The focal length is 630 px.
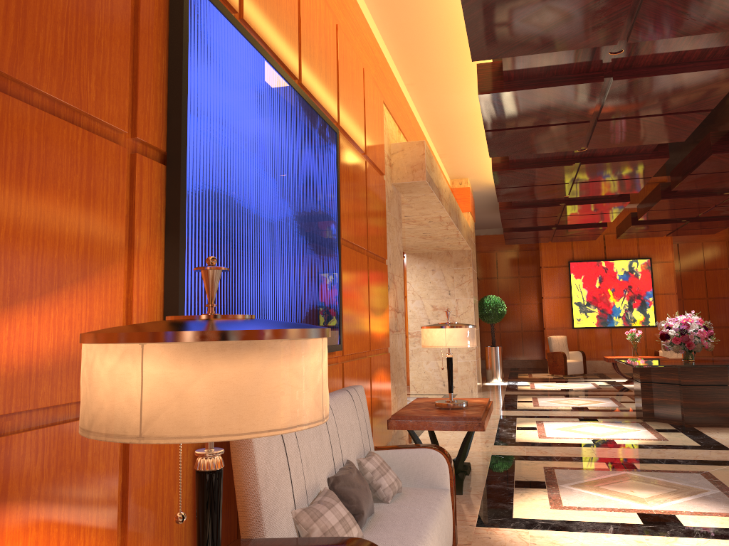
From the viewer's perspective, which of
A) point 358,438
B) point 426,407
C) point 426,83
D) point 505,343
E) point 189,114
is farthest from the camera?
point 505,343

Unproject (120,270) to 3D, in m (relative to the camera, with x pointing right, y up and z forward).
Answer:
(-0.73, -0.07, 1.90)

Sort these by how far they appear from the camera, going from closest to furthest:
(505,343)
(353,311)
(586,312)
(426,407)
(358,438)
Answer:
1. (358,438)
2. (353,311)
3. (426,407)
4. (586,312)
5. (505,343)

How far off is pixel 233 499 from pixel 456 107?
6.83 m

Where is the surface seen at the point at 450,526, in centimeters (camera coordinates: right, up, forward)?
(44, -144, 325)

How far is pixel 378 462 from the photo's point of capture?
325 centimetres

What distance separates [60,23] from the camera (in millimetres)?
1696

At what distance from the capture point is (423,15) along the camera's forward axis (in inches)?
234

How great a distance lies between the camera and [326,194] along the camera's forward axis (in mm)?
3850

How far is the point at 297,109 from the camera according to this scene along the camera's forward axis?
3.40 m

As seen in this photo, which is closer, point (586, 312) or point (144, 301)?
point (144, 301)

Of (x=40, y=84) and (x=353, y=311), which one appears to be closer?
(x=40, y=84)

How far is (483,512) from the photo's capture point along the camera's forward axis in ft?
14.1

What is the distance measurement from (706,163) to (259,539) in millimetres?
7941

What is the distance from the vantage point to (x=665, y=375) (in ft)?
26.0

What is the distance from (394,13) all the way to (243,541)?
4977 millimetres

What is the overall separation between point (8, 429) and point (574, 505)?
13.1ft

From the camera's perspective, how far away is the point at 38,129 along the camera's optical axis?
1598 millimetres

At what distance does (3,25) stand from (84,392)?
3.19ft

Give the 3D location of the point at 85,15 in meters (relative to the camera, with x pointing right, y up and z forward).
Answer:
(-0.80, 0.66, 1.80)

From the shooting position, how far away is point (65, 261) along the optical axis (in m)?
1.67

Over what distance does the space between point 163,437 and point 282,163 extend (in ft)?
7.50
